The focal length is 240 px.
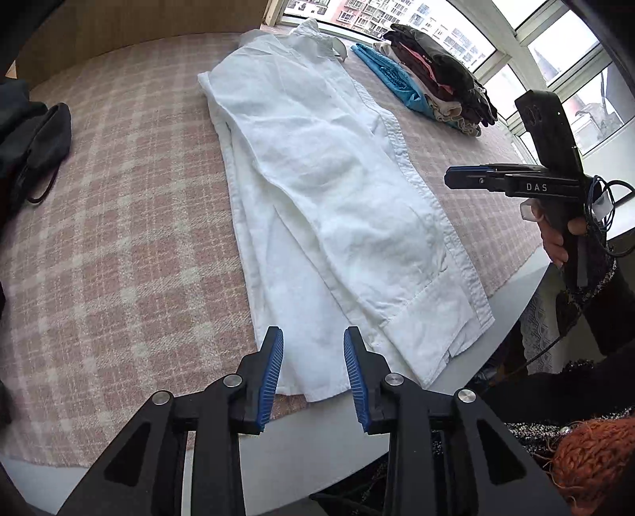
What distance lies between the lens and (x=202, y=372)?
0.130 meters

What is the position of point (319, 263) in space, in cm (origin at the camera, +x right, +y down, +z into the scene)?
(0.3, -0.3, 16.9)

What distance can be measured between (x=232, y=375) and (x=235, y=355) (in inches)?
2.68

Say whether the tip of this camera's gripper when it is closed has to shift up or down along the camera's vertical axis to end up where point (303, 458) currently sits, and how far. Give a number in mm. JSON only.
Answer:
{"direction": "down", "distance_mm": 98}

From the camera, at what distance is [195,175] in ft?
0.546

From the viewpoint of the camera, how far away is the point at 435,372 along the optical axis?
0.183 m

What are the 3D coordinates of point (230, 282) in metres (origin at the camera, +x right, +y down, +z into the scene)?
(-0.056, 0.009, 0.154)

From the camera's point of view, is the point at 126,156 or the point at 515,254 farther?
the point at 515,254

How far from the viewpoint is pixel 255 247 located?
0.159 metres

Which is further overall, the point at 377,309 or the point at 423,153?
the point at 423,153

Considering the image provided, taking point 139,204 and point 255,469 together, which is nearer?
point 255,469

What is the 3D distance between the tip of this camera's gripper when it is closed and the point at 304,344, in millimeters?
24

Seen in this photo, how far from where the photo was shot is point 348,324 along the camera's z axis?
0.553 ft

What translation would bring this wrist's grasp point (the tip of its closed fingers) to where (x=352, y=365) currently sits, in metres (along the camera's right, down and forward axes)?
(0.016, 0.006, -0.033)

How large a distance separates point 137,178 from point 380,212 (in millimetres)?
203

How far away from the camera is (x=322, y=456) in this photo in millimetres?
138

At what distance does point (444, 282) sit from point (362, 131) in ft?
0.590

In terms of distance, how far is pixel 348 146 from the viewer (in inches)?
8.52

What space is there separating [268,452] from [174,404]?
10.1 cm

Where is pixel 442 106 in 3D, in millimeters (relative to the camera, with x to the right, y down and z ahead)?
(234, -298, 334)

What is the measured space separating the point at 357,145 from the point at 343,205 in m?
0.085

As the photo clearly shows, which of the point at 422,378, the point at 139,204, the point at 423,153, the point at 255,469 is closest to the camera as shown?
the point at 255,469

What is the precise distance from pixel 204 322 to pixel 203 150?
0.461 ft

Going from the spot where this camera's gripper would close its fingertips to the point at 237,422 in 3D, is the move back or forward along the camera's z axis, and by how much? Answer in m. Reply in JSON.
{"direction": "back", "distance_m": 0.069}

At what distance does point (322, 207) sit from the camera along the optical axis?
0.603 ft

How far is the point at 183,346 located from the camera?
130mm

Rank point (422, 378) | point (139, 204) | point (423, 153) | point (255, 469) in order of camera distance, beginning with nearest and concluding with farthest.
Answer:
1. point (255, 469)
2. point (139, 204)
3. point (422, 378)
4. point (423, 153)
